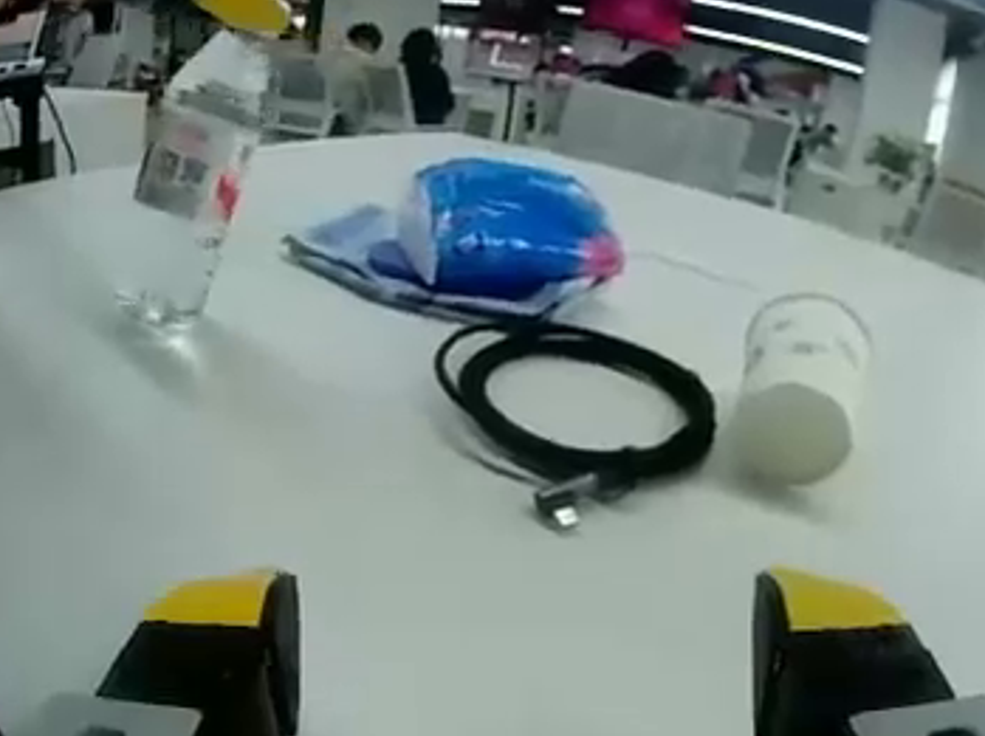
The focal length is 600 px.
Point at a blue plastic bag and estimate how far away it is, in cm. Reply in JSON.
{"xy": [489, 227], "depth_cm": 37.8}
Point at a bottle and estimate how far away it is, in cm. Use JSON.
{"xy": [213, 119], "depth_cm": 25.4}
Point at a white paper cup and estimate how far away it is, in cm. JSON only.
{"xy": [808, 353], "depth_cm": 23.9}
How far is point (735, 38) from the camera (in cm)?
432.3
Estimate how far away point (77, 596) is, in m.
0.135
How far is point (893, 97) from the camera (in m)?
3.826
